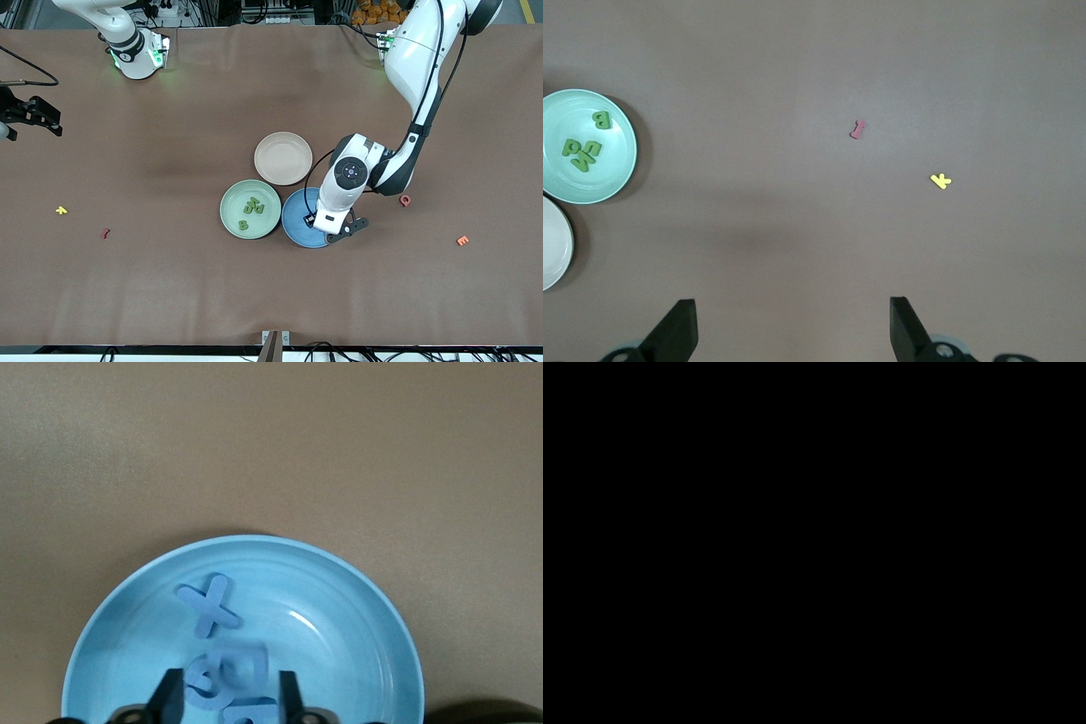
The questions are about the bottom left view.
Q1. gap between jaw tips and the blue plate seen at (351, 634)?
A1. approximately 8.4 cm

